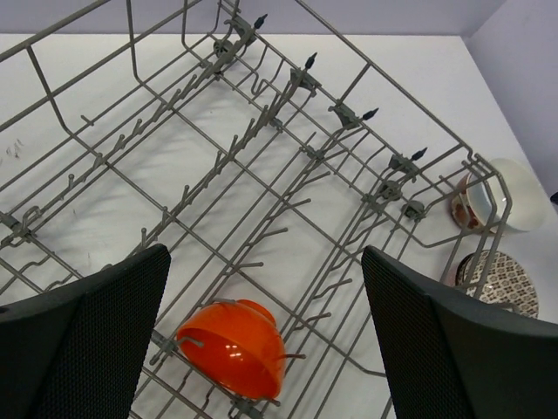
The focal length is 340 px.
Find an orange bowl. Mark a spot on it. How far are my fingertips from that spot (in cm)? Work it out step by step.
Where the fingertips would meet: pixel (264, 252), depth ≈ 14.9 cm
Orange bowl: pixel (234, 346), depth ≈ 28.3 cm
Ahead = object depth - fingertip depth = 28.3 - 14.9 = 13.4 cm
Right of the fingertips ≈ -3.0 cm
Down from the fingertips ≈ 9.5 cm
Distance = √(ahead² + right² + down²) = √(13.4² + (-3.0)² + 9.5²) = 16.7 cm
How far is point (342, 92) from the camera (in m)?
0.58
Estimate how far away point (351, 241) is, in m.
0.47
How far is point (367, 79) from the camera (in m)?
0.61
